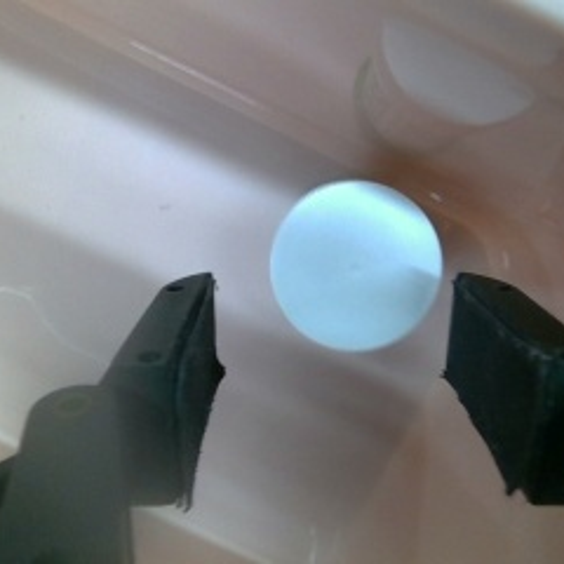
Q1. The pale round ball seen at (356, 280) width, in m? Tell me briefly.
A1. To grasp the pale round ball seen at (356, 280), the gripper must open about 0.038 metres.

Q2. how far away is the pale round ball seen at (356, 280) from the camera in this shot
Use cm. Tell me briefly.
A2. The pale round ball seen at (356, 280) lies at roughly 11.7 centimetres from the camera.

